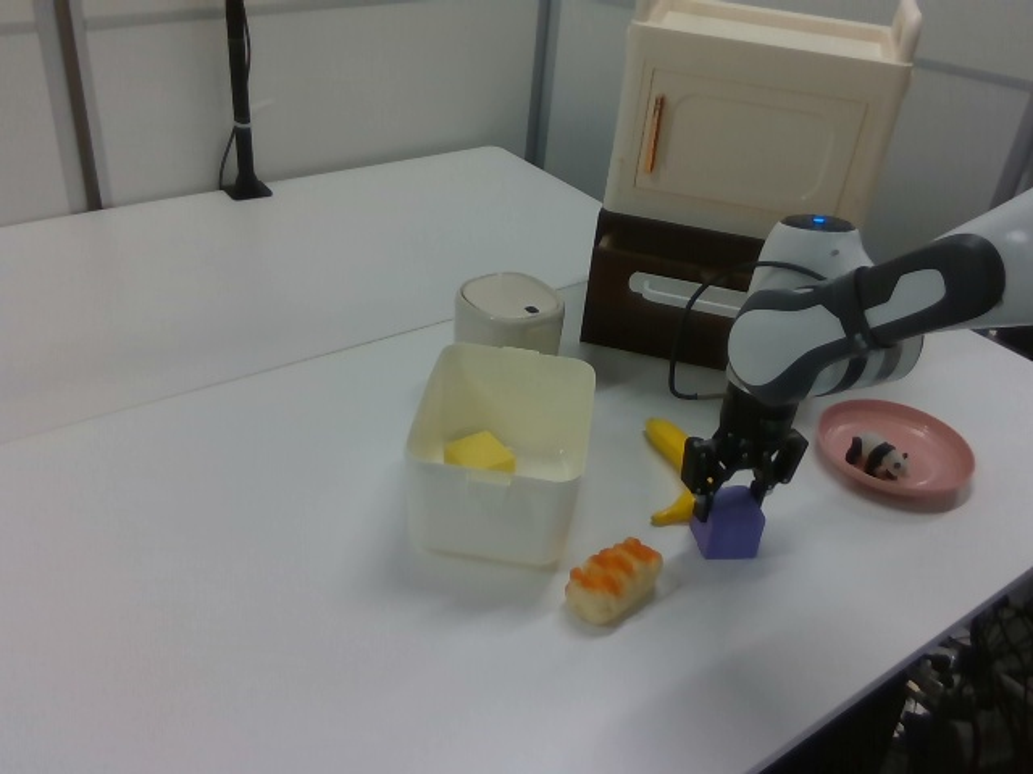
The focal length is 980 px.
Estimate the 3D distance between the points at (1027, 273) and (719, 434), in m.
0.411
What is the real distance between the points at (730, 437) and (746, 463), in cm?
4.6
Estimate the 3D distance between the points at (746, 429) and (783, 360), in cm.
20.3
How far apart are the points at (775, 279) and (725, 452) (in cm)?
20.4
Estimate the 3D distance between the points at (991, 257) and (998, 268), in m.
0.009
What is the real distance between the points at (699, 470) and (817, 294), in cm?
29.8
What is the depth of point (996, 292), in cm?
68.4
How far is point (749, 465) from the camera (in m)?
1.059
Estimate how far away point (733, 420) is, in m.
1.015
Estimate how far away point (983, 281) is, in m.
0.683
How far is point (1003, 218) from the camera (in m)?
0.690
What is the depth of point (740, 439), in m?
1.033
